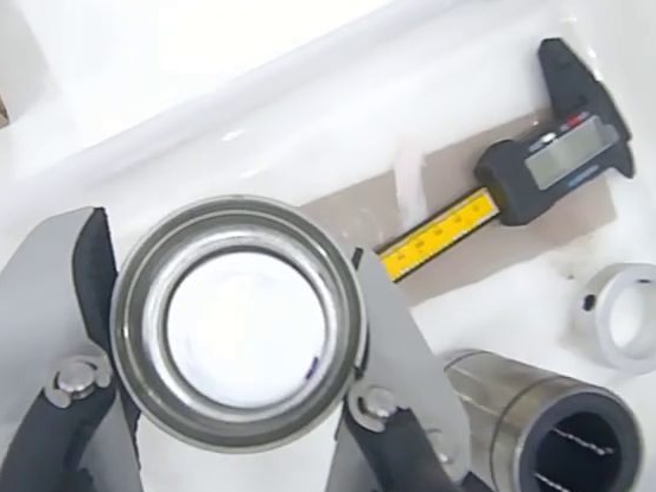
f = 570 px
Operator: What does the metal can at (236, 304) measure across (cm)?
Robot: approx. 4.6 cm
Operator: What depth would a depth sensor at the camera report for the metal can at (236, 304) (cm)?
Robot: approx. 10.3 cm
